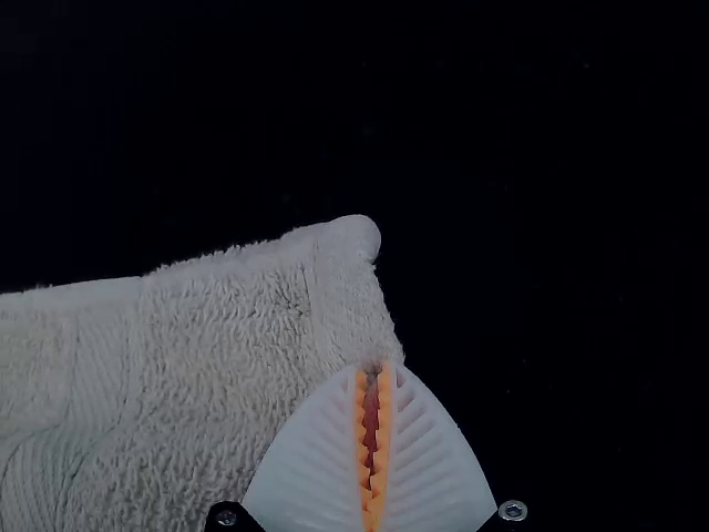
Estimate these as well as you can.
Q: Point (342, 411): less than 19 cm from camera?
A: Yes.
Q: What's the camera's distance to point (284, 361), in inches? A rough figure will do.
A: 5
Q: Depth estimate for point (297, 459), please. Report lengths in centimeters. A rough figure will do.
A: 10
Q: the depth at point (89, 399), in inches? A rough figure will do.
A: 5
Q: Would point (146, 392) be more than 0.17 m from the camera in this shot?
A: No.
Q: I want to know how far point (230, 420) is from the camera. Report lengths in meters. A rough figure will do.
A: 0.13
